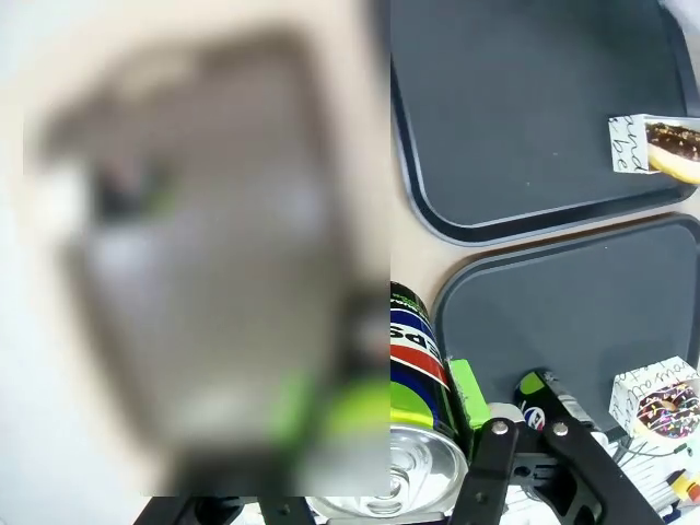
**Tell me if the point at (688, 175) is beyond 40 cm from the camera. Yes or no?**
no

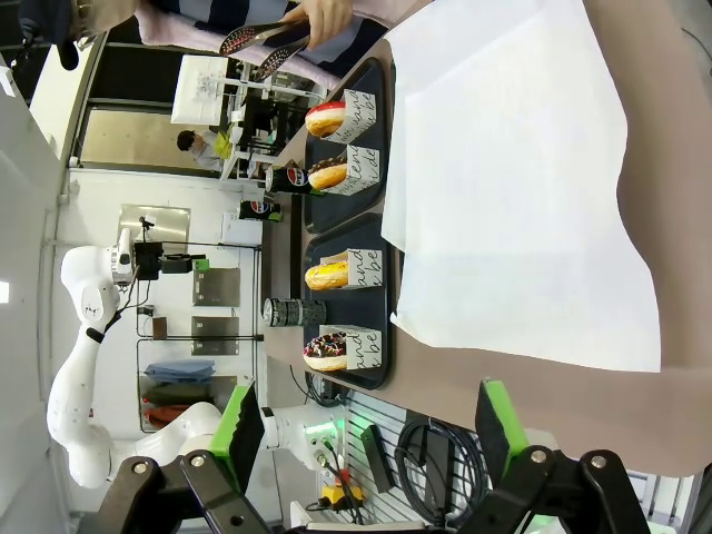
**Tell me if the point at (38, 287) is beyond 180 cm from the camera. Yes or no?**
yes

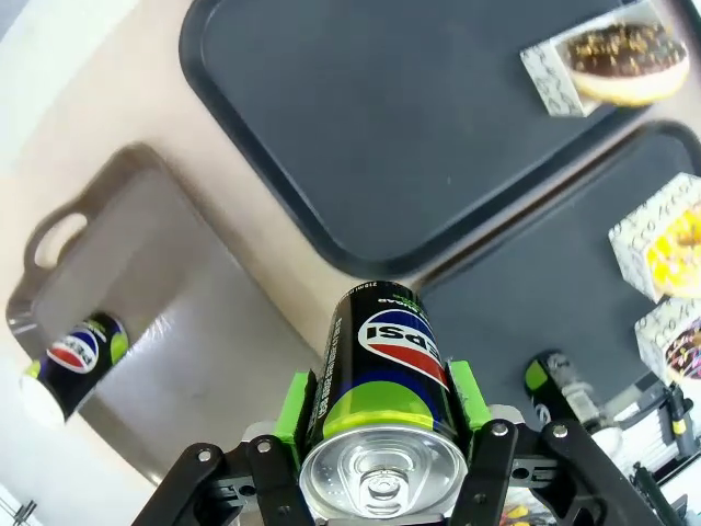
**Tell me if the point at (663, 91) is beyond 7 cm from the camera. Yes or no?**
yes

